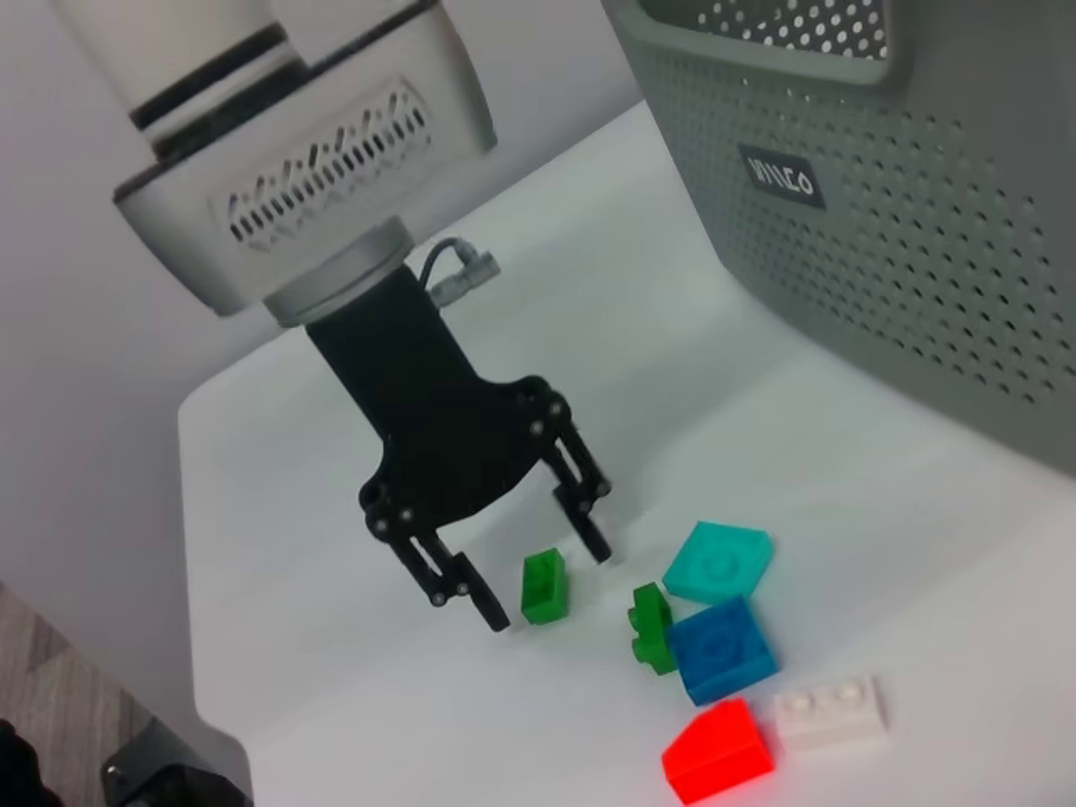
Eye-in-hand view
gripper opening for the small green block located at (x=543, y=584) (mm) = 19
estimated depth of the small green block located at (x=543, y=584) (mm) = 426
